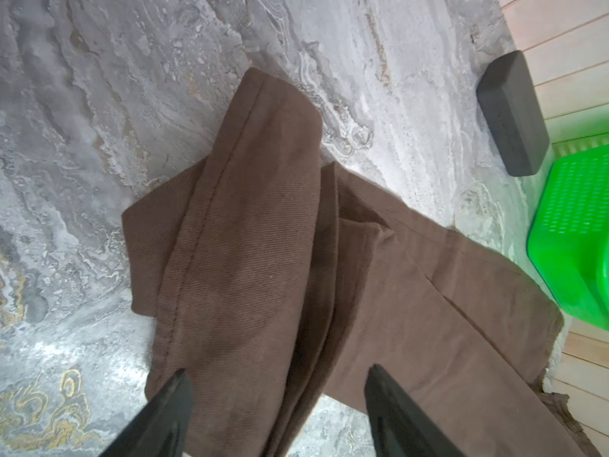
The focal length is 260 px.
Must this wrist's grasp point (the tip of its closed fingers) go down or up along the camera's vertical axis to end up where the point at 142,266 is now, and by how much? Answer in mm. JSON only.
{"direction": "up", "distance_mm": 31}

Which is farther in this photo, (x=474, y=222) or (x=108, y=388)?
(x=474, y=222)

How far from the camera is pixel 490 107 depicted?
36.9 centimetres

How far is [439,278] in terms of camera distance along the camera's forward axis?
1.124ft

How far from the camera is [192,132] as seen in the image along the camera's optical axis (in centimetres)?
17.2

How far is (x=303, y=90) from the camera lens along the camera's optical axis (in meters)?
0.220

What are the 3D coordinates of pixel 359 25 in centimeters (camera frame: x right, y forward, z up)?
(4.9, 25.0, 17.5)

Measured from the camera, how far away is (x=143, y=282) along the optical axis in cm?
15.2

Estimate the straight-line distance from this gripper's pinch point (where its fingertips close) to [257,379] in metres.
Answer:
0.067

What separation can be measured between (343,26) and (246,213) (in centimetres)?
19.5

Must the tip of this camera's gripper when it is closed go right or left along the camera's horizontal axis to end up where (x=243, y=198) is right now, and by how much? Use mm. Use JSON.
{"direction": "left", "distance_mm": 27}

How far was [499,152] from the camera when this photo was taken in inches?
16.36

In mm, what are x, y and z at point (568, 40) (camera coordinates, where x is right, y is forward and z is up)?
(372, 417, 250)

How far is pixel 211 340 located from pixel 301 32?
23.0cm

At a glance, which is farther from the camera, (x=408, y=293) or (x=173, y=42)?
(x=408, y=293)

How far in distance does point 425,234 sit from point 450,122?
0.135 meters

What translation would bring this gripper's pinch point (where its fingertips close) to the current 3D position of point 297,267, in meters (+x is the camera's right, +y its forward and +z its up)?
(0.005, 0.067, 0.031)

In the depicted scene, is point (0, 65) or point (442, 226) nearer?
point (0, 65)

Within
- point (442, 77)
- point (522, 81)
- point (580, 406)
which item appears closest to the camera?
point (442, 77)

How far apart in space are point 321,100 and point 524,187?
43.1cm

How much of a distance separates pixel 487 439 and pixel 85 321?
1.799 ft

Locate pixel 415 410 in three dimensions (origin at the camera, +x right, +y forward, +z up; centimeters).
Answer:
(3.0, 7.3, -4.7)

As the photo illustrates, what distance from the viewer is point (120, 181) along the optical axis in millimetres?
150

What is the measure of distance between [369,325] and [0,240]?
0.944ft

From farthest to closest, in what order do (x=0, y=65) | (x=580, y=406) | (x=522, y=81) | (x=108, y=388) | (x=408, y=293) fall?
1. (x=580, y=406)
2. (x=522, y=81)
3. (x=408, y=293)
4. (x=108, y=388)
5. (x=0, y=65)

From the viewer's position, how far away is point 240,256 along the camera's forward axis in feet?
0.483

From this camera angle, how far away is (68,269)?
0.137m
